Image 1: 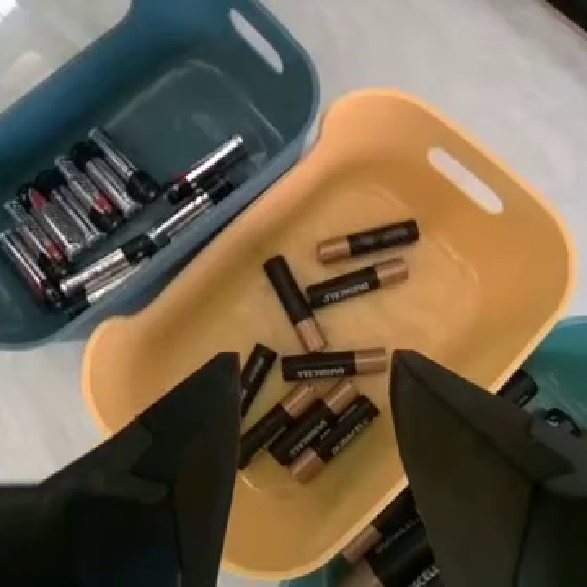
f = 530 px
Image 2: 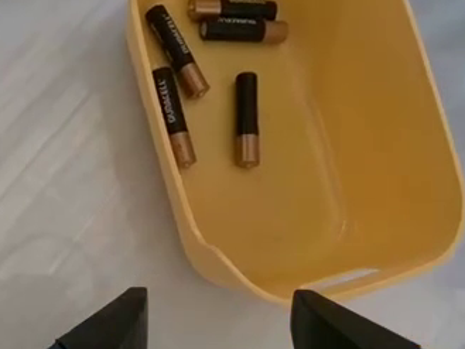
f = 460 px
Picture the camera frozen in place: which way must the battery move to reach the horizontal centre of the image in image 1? right
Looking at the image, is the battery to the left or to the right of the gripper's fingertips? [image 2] left
